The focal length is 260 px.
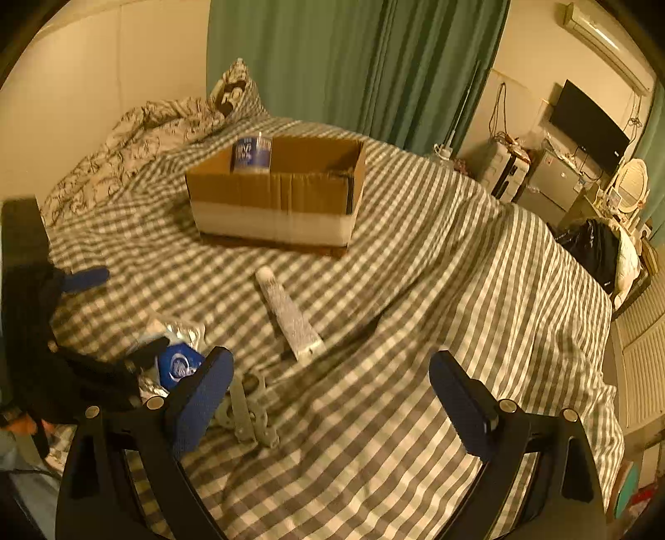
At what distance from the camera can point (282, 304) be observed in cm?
26.9

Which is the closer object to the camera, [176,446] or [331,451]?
[176,446]

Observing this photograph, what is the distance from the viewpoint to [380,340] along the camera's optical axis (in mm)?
244

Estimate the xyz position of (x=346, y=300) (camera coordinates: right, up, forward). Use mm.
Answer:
(17, -26, 306)

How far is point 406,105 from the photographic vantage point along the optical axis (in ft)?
5.693

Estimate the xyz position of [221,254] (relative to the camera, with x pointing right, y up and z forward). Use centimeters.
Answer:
(-13.9, 3.1, 30.1)

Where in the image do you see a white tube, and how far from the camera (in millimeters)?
(289, 314), 266 millimeters

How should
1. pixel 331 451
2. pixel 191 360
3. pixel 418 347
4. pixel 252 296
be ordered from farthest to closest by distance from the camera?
pixel 252 296 > pixel 418 347 > pixel 191 360 > pixel 331 451

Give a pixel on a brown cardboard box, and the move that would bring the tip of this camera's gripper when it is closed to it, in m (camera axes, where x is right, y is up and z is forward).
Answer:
[274, 195], offset (-0.065, 0.129, 0.141)

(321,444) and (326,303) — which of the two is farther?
(326,303)

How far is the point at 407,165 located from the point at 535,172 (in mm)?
1437

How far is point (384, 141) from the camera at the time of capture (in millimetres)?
2077

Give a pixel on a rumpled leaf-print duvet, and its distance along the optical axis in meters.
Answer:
(137, 146), 0.439 meters

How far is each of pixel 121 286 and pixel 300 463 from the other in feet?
0.853

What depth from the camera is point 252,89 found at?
0.566 metres

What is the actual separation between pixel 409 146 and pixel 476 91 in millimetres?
823

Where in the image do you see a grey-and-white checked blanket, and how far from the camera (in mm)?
[416, 266], 342 mm

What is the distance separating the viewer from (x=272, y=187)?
0.869 ft

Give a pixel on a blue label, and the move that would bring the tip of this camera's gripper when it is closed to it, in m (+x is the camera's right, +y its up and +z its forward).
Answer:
(252, 155), offset (-0.126, 0.229, 0.222)

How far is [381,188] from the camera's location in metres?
0.464

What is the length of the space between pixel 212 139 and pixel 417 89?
190.7cm

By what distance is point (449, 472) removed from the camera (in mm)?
140
